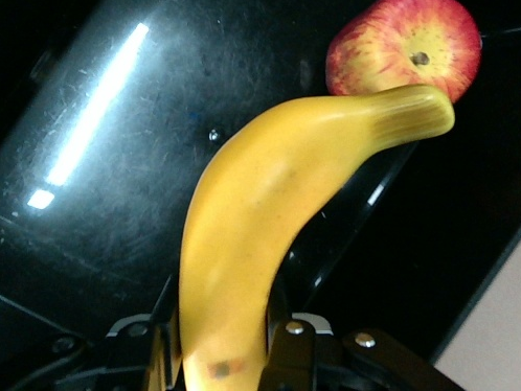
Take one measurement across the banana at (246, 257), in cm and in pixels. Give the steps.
True size ≈ 10.4 cm
Edge pixels: (181, 346), (368, 94)
Apparent size = √((368 − 181)² + (346 − 94)²) = 314 px
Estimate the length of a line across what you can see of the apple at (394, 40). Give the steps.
True size ≈ 7.1 cm
Edge pixels: (336, 37), (481, 46)
Apparent size = √((481 − 336)² + (46 − 37)²) = 145 px
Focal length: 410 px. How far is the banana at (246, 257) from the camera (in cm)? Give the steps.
Depth = focal length × true size / apparent size = 410 × 10.4 / 314 = 13.6 cm
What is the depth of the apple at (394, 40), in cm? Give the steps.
Depth = focal length × true size / apparent size = 410 × 7.1 / 145 = 20.1 cm
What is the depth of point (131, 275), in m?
0.250
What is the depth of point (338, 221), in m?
0.265
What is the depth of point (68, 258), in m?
0.244
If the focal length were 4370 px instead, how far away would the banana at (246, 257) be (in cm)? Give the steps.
Depth = focal length × true size / apparent size = 4370 × 10.4 / 314 = 144.7 cm
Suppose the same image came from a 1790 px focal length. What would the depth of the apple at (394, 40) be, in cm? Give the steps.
Depth = focal length × true size / apparent size = 1790 × 7.1 / 145 = 87.6 cm
